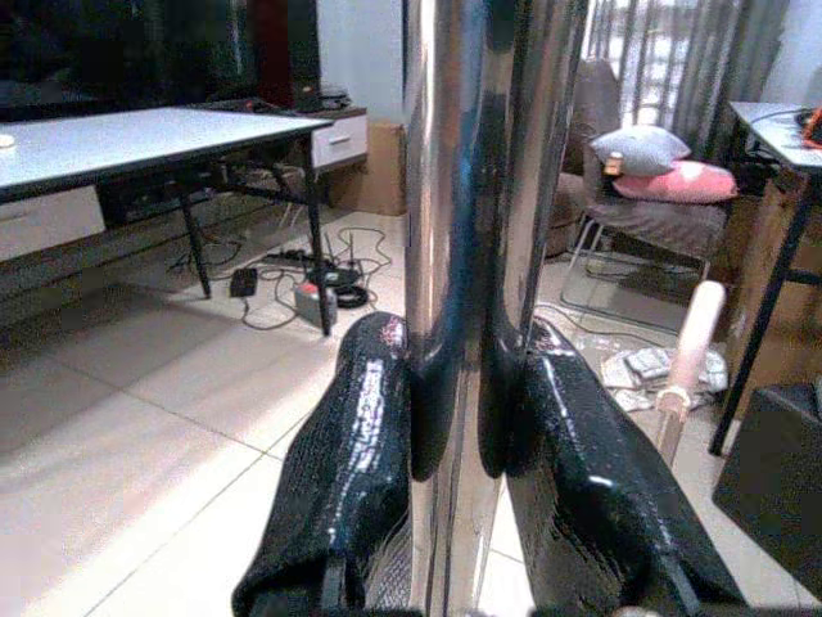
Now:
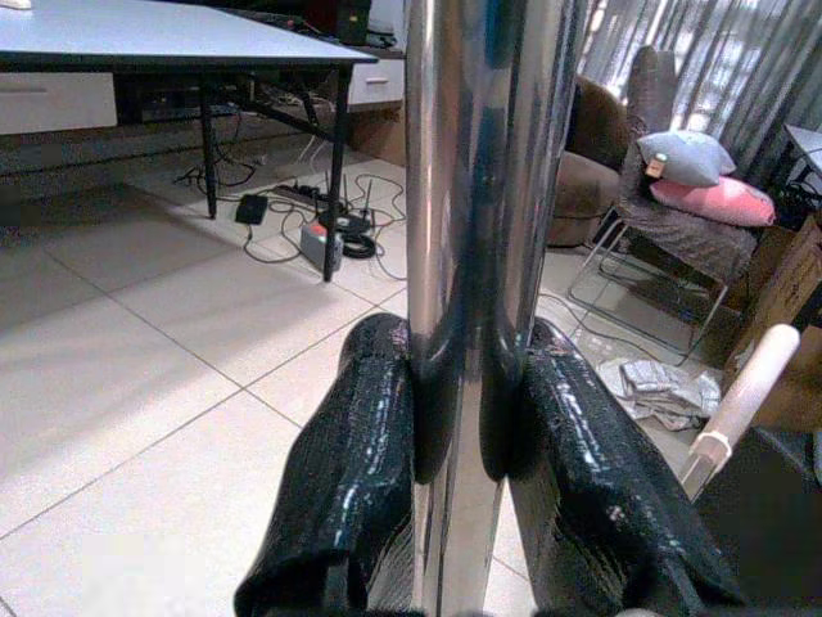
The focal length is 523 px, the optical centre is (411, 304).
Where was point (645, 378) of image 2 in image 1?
[649, 365]
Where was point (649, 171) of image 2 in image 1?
[608, 170]
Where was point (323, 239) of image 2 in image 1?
[315, 297]
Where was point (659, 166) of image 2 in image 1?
[616, 164]
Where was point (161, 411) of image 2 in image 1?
[188, 491]
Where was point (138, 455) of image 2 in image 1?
[173, 537]
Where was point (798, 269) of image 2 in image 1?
[767, 231]
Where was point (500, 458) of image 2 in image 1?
on the gripper
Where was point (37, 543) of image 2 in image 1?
out of view
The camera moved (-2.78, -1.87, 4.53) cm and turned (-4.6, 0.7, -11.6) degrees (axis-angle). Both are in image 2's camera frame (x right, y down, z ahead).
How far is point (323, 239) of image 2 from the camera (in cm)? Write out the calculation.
Match in image 1: (315, 297)
Lens distortion: small
Corrected for the turn = (315, 297) rotated by (4.6, -0.7, 11.6) degrees = (316, 235)
Disparity in x = 316 − 323 = -7 px, too small to triangulate
Estimated depth ≈ 163.0 cm
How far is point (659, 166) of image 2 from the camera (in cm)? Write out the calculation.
Match in image 1: (616, 164)
Lens distortion: small
Corrected for the turn = (616, 164) rotated by (4.6, -0.7, 11.6) degrees = (642, 164)
Disparity in x = 642 − 659 = -17 px
Pixels from centre = 642 − 411 = 231 px
Depth = (focal length × move right − pixels from centre × move ahead) ÷ disparity = (523 × (-2.78) − 231 × 4.53) ÷ (-17) = (-1453.94 − 1046.43) ÷ (-17) = -2500.37 ÷ (-17) = 147.1 cm
